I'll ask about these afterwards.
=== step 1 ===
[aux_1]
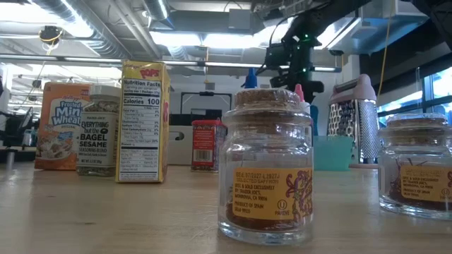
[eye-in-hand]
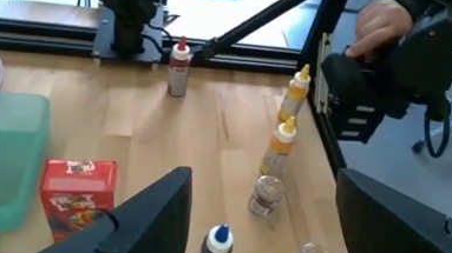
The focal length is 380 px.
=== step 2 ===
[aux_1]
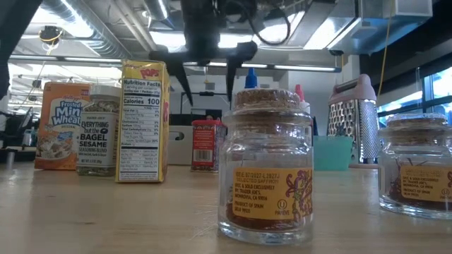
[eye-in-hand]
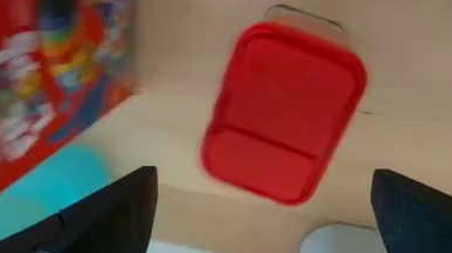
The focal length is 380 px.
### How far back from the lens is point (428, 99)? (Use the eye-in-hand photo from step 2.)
around 20.2 cm

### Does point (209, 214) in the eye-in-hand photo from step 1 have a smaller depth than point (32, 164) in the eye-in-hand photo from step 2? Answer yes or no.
no

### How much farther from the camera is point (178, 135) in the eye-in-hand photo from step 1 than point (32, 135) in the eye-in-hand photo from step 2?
48.4 cm

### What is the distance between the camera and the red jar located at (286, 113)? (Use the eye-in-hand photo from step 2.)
around 13.6 cm

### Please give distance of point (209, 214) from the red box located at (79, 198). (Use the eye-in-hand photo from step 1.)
around 19.6 cm

